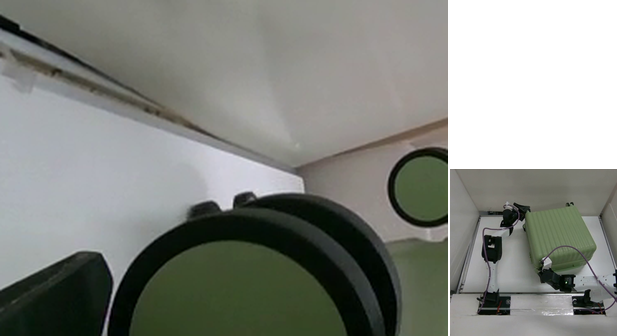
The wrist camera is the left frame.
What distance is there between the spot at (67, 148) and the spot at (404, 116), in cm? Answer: 46.8 centimeters
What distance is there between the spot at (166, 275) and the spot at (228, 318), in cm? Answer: 1.4 centimeters
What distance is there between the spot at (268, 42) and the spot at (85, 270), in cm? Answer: 36.3 centimeters
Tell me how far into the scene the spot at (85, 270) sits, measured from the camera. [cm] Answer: 14.2 centimeters
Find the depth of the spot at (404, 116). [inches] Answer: 29.6 inches
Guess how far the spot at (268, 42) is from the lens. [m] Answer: 0.481 meters
